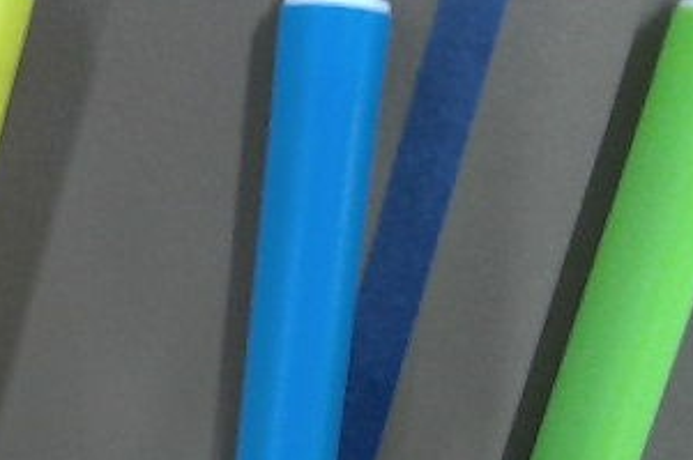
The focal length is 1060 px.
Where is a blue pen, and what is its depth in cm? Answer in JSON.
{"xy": [332, 17], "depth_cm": 14.6}
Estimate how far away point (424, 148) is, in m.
0.164
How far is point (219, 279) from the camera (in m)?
0.168
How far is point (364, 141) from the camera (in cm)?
15.1
